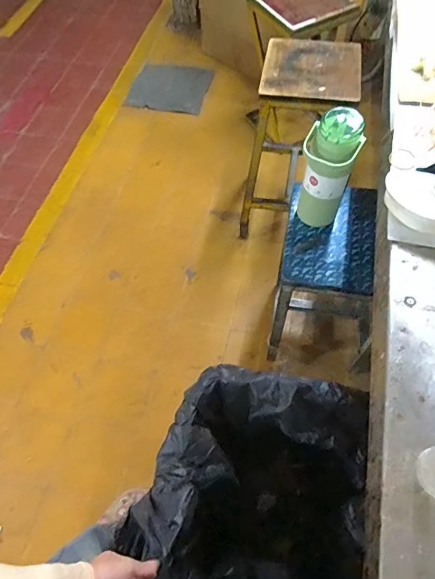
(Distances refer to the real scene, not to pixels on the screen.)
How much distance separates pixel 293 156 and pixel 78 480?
1.333m

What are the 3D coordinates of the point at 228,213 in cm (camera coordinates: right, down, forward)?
(4.5, -31.4, 164.8)

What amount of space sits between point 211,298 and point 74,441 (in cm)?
65.1

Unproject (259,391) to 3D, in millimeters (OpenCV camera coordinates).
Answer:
(75, 184, 714)

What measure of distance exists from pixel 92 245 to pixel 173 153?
1.958 ft

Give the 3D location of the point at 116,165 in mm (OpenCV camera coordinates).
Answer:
(-462, -568, 1825)

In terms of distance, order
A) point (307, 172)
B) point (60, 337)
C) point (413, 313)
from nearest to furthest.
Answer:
point (413, 313), point (307, 172), point (60, 337)

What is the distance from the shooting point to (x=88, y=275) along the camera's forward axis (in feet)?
5.071

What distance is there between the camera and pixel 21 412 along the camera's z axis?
4.186 ft

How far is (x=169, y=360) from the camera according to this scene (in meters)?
1.332

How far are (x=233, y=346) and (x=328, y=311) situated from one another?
0.341 meters

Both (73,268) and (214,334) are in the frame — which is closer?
(214,334)

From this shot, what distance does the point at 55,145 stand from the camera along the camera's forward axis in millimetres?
1888

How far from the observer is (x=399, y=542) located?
1.310 ft

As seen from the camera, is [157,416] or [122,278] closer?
[157,416]

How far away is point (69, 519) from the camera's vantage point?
110.0cm

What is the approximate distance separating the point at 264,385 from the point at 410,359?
279 millimetres

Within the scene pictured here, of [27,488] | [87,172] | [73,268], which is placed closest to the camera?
[27,488]

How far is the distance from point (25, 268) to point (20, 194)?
0.404 m

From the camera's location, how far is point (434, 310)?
20.79 inches

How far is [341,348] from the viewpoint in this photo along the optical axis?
1308 millimetres

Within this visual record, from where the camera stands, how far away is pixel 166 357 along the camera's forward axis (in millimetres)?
1338
